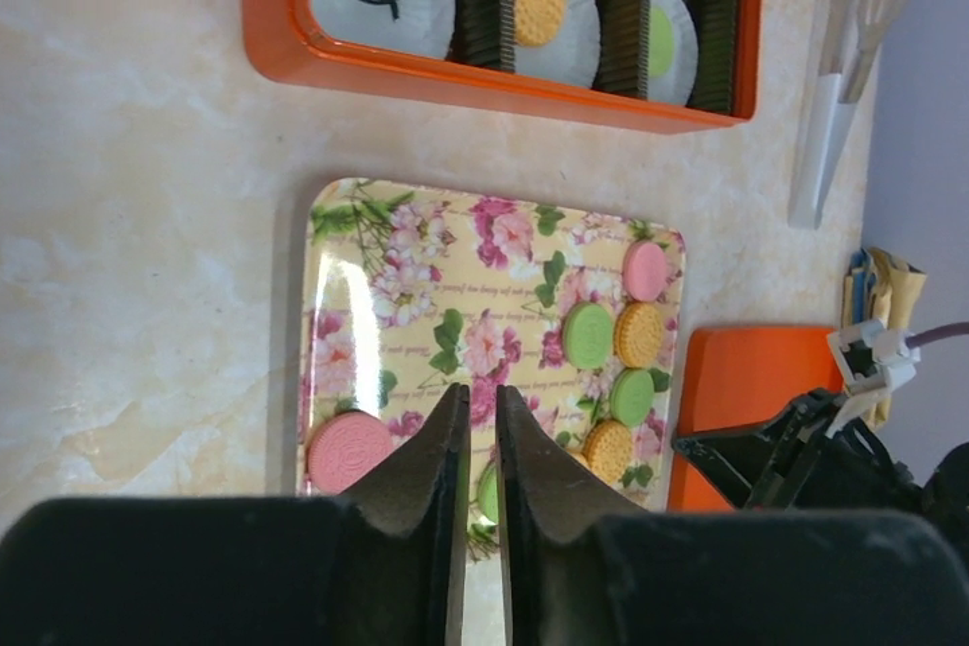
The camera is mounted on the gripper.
A robot computes the horizontal offset from the pink cookie near (351, 444) to the orange cookie near (641, 319) in image pixels, with x increasing rightward. Is that offset positive or negative?
positive
Suppose a pointer is wrongly resting on the orange cookie near (641, 319) instead of the pink cookie near (351, 444). To fix it, should it slide left or right in the picture?
left
If you slide a card upward over the picture from the bottom, which of the orange cookie near (641, 319) or the pink cookie near (351, 444) disappears sooner?
the pink cookie
